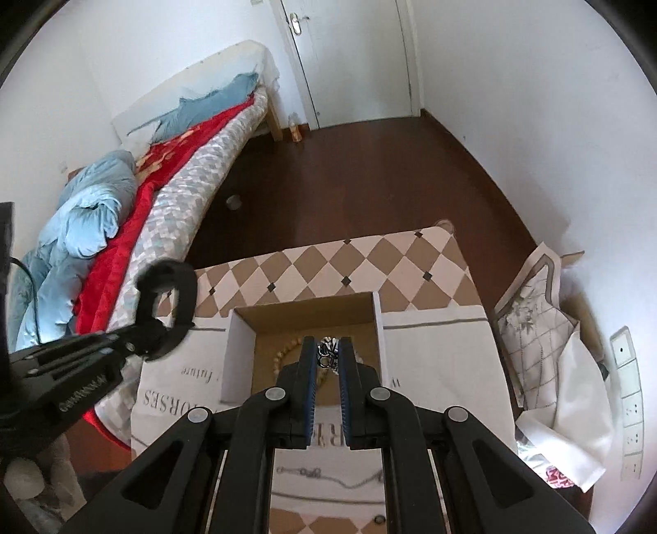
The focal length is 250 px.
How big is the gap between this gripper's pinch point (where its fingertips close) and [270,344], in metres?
0.232

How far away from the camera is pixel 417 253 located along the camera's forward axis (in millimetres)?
378

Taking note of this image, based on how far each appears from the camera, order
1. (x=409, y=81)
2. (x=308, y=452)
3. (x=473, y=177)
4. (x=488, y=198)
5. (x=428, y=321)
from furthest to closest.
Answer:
(x=409, y=81) → (x=473, y=177) → (x=488, y=198) → (x=428, y=321) → (x=308, y=452)

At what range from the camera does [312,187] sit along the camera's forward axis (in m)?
1.338

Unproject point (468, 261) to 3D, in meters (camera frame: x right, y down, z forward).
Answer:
(0.548, -0.070, 0.871)

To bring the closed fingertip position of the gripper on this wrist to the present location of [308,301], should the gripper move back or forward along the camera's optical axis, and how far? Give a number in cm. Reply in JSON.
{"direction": "forward", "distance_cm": 15.8}

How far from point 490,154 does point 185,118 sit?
1.896 meters

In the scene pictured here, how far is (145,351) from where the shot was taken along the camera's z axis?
0.129 meters

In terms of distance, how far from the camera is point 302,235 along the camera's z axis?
1.127m

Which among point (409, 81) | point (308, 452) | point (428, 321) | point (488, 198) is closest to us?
point (308, 452)

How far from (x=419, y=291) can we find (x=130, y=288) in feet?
2.002

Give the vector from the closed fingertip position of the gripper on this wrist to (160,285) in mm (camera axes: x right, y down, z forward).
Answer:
(-106, -32, 6)

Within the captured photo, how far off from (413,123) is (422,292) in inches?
74.26

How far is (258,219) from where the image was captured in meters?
1.268

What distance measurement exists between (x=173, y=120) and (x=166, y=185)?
119.2 centimetres

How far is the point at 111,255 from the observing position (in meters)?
0.523

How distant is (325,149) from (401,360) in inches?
64.67

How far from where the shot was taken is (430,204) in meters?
1.078

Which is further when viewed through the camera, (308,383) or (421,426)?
(308,383)

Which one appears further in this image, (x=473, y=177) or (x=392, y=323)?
(x=473, y=177)

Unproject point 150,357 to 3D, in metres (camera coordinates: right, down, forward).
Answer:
(-0.116, 0.052, 0.132)

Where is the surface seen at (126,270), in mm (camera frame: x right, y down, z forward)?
(-510, -22, 497)

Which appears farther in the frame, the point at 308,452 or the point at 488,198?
the point at 488,198

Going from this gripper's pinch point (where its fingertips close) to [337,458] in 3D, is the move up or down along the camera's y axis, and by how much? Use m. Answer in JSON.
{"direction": "down", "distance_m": 0.169}

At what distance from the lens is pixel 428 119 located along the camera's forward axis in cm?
158.2

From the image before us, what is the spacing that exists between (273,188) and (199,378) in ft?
4.231

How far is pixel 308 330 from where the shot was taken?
1.118 feet
